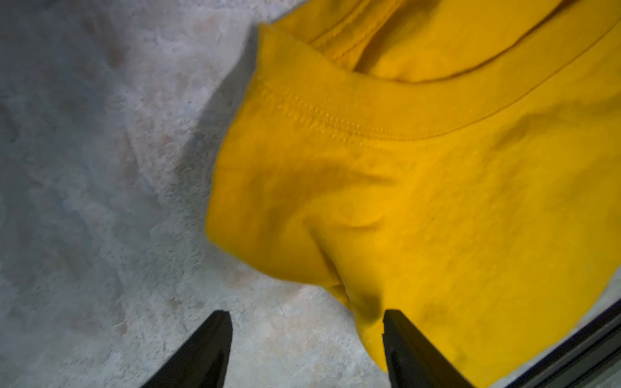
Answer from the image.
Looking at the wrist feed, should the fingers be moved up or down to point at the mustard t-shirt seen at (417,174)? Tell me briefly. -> That's a move up.
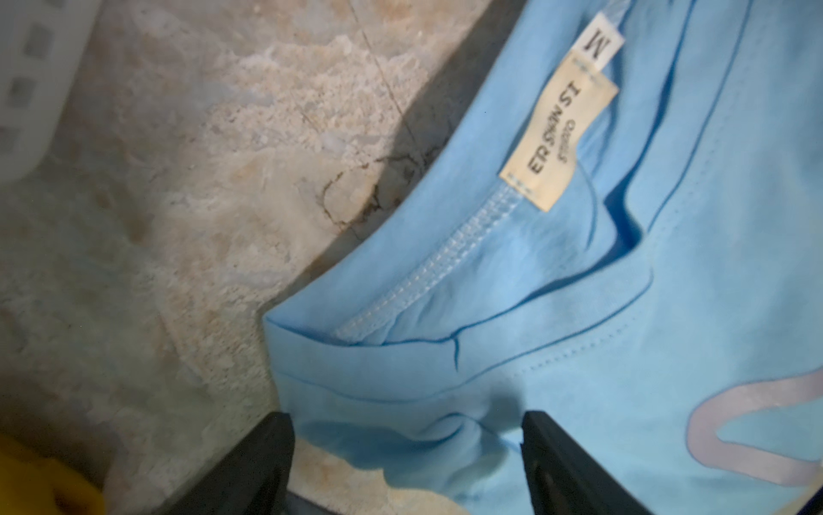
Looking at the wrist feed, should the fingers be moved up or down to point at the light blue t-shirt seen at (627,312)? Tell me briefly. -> That's a move up.
